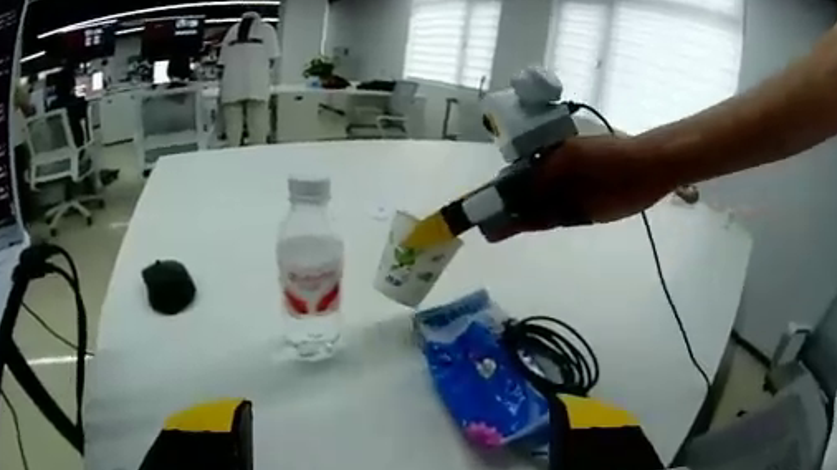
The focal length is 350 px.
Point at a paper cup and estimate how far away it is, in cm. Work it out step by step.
Location: (409, 272)
Opposite edges: (385, 248), (438, 276)
Span in pixels = √((438 - 385)² + (276 - 248)²) = 60 px
Actual span ≈ 5.8 cm
Distance = focal length · actual span / span in pixels = 350 · 5.8 / 60 = 33.8 cm
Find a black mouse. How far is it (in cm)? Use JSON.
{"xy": [169, 285], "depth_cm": 34.1}
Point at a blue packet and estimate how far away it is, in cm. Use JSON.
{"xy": [497, 409], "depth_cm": 26.9}
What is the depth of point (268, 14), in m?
5.177
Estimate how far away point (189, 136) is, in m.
2.039
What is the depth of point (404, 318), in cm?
40.0
